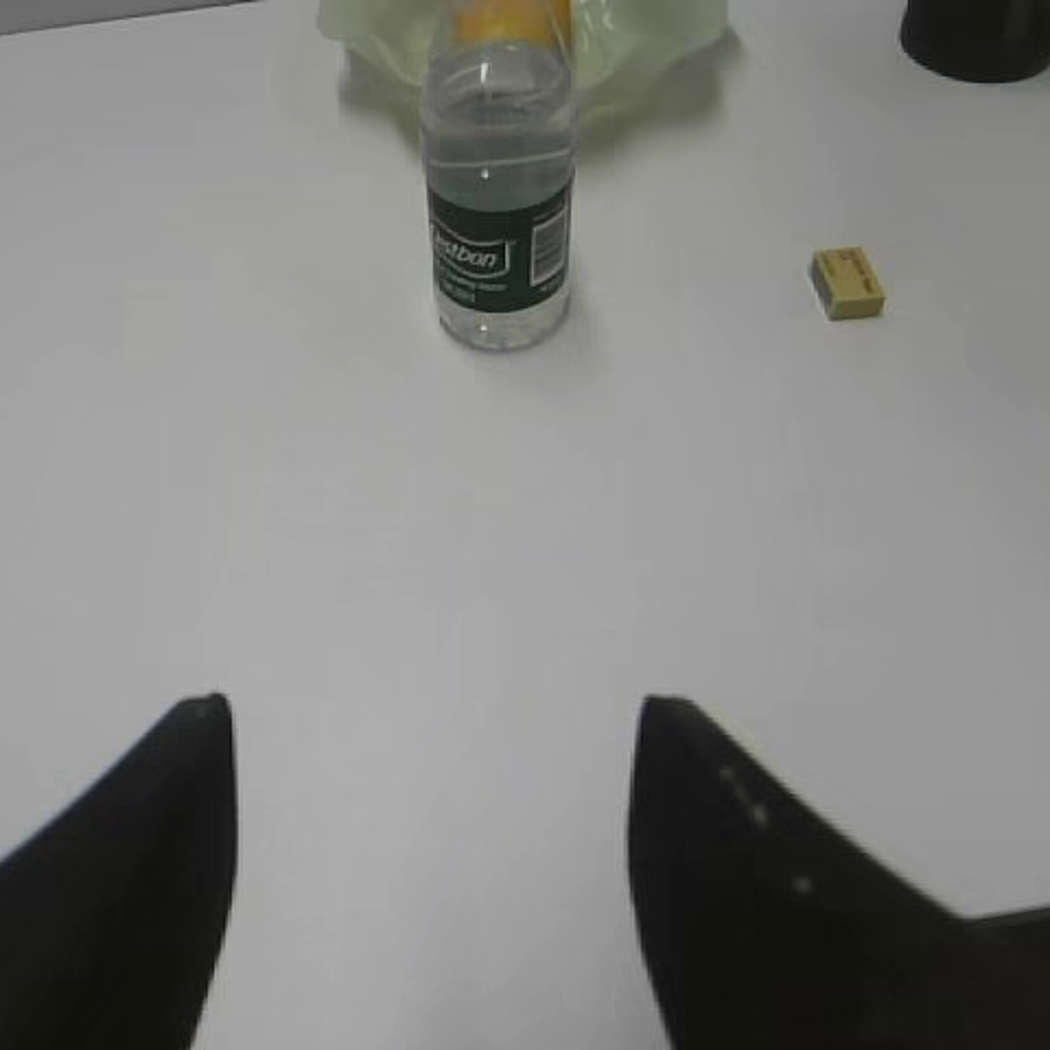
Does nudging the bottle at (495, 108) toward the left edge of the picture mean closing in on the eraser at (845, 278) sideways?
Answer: No
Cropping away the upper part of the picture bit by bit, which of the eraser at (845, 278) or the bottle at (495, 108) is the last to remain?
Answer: The eraser
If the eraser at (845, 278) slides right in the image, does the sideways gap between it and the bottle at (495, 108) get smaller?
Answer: No
